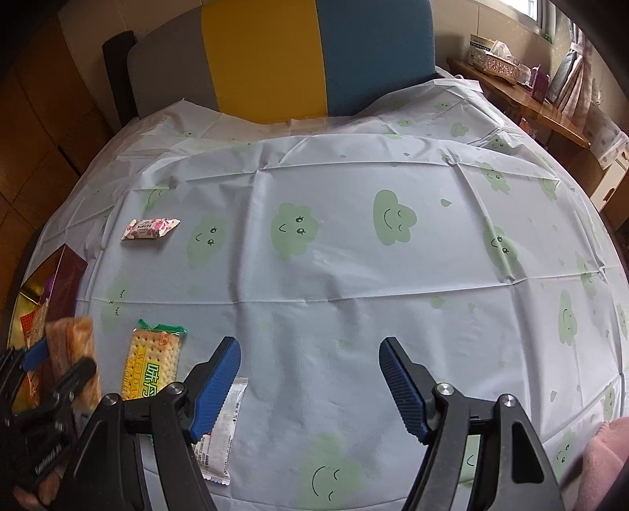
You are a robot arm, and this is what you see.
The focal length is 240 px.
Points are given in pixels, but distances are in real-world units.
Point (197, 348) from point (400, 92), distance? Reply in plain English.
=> As the crow flies, point (197, 348) to point (400, 92) is 80.2 cm.
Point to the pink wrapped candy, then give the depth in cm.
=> (149, 229), 23.1 cm
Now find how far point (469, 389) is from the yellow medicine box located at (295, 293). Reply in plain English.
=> This photo doesn't show any yellow medicine box.
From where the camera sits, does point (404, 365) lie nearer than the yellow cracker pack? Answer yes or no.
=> Yes
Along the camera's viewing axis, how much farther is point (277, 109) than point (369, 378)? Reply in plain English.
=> From the viewpoint, point (277, 109) is farther than point (369, 378) by approximately 50.9 cm.
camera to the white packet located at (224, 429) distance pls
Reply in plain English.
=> Seen from the camera, the white packet located at (224, 429) lies at a depth of 14.1 cm.
